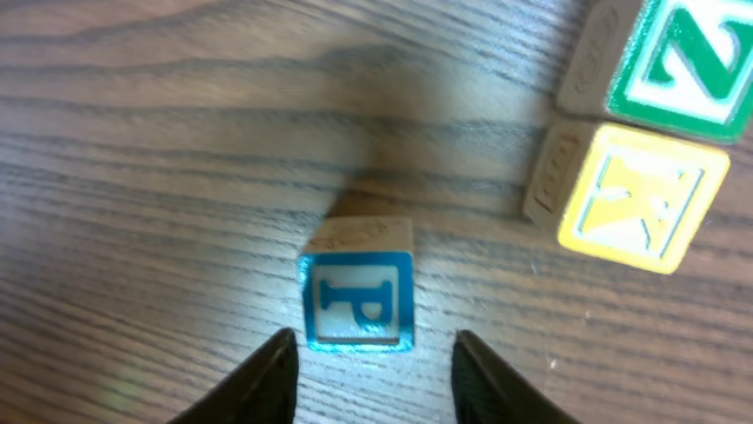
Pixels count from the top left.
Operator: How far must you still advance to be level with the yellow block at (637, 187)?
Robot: Roughly 9 mm ahead of the tips.
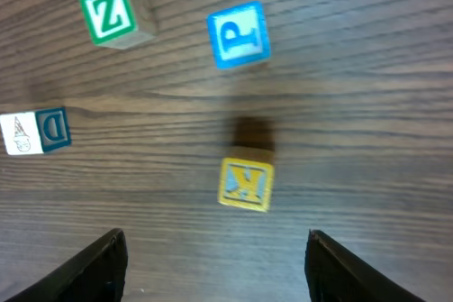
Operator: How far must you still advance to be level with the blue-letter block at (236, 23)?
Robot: Roughly 92 mm ahead of the tips.
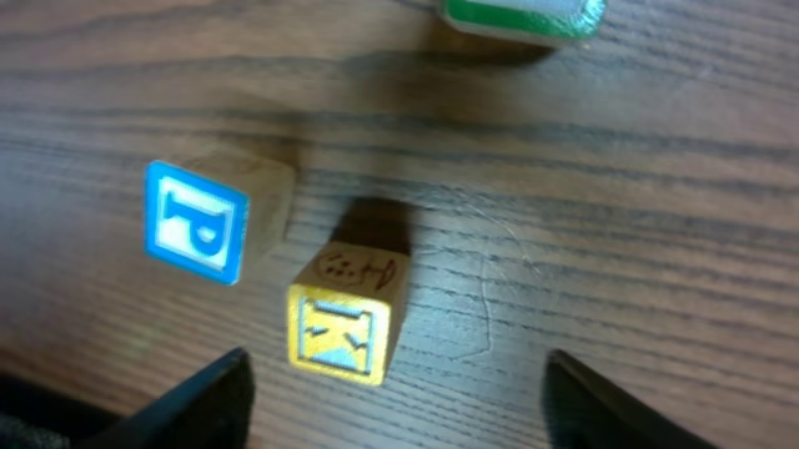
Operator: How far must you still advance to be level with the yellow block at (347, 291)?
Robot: Roughly 21 mm ahead of the tips.
